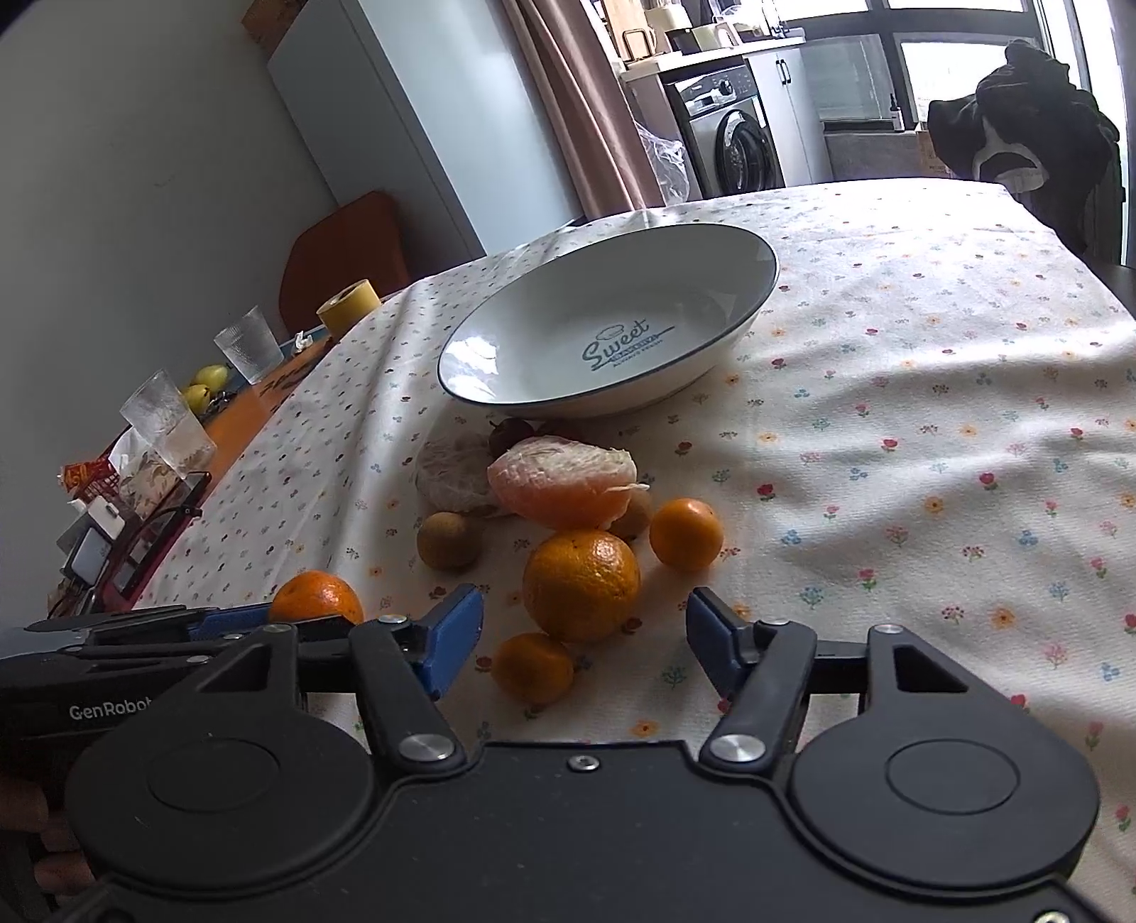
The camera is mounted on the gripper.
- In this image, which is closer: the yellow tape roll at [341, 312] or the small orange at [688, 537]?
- the small orange
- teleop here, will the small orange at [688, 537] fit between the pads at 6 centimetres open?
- yes
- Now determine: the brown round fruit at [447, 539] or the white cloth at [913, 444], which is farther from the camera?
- the brown round fruit
